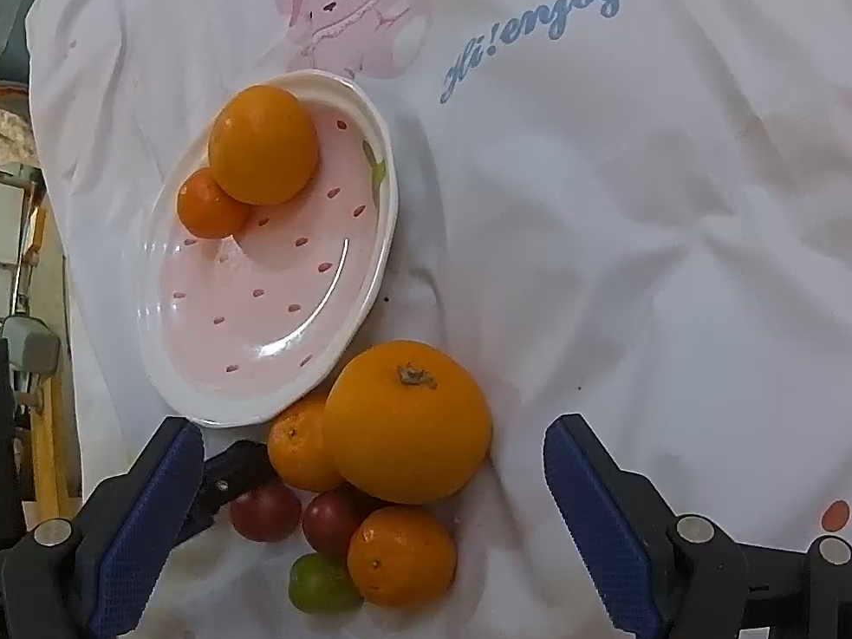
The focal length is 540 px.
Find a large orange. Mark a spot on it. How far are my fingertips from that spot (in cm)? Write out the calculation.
Where the fingertips would meet: at (378, 430), depth ≈ 12.9 cm
Large orange: at (406, 412), depth ≈ 17.2 cm
Ahead = object depth - fingertip depth = 17.2 - 12.9 = 4.3 cm
Right of the fingertips ≈ 0.9 cm
Down from the fingertips ≈ 0.6 cm
Total distance = √(ahead² + right² + down²) = √(4.3² + 0.9² + 0.6²) = 4.4 cm
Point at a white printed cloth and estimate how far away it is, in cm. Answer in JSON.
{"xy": [709, 24], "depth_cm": 15.8}
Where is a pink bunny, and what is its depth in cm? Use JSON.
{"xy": [348, 29], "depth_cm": 28.3}
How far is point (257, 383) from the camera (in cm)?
26.2
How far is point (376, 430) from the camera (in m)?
0.17
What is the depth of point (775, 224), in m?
0.14
